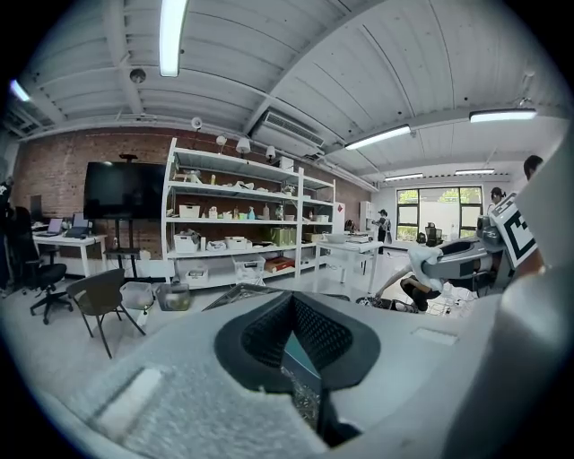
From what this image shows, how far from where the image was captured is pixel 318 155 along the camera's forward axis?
2.814 meters

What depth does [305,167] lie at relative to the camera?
10.408ft

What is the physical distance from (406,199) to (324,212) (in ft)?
14.694

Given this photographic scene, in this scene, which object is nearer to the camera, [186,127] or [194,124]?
[194,124]

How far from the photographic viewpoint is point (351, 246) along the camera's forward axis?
1433mm

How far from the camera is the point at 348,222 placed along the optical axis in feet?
12.897

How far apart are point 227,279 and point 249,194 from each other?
4.136 ft

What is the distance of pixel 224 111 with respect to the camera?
1764 millimetres

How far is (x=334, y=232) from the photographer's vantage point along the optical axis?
2.951m

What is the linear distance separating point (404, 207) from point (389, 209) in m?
0.639

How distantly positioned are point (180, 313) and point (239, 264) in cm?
90.4

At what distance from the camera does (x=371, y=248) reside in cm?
142.3

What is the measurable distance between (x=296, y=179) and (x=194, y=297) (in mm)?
2518

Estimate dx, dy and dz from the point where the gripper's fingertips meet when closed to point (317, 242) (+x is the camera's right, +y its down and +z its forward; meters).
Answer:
(0.375, 0.157, 1.612)

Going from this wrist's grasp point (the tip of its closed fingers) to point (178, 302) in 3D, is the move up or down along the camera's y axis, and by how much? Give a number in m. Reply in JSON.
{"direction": "down", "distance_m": 0.788}

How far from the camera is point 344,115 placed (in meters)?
1.803

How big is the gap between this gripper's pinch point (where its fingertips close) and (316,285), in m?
1.827

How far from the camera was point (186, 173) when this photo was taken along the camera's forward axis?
1.449m

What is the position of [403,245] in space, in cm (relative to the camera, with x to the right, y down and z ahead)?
(484.2, 80.3, 470.2)

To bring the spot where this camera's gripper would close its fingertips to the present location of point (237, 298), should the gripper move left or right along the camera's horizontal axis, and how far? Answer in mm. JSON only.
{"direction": "left", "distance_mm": 264}

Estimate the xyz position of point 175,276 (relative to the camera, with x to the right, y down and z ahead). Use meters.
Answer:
(-1.543, 0.690, 1.477)

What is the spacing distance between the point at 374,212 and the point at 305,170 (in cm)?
390.5

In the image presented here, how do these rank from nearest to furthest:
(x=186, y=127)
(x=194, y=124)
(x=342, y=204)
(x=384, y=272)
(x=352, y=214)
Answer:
(x=194, y=124) < (x=186, y=127) < (x=384, y=272) < (x=342, y=204) < (x=352, y=214)

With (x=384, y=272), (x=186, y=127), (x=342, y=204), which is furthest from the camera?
(x=342, y=204)

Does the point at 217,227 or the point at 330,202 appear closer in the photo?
the point at 217,227

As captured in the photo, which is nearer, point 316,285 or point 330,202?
point 316,285

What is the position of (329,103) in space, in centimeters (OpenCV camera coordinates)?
(62.7, -187.2, 159.8)
